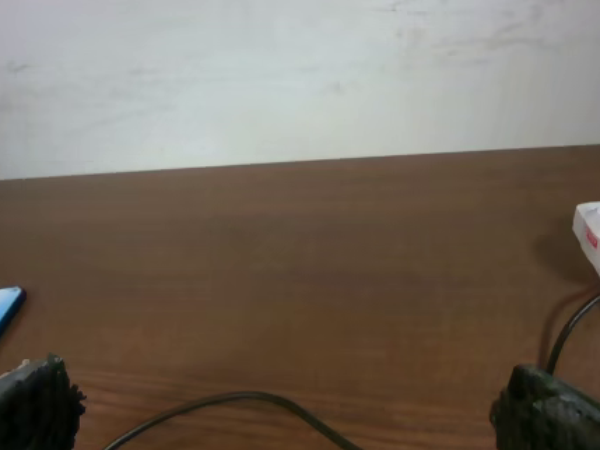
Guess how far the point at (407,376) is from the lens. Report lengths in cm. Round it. That's 30 cm.
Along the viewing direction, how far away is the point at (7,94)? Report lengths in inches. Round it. That's 26 in.
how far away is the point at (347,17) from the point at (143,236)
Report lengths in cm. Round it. Best guess: 35 cm.
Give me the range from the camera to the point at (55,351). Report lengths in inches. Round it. Its depth is about 14 in.
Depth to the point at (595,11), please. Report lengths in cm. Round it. About 49 cm from the camera.
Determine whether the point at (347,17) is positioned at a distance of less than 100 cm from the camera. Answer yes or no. yes
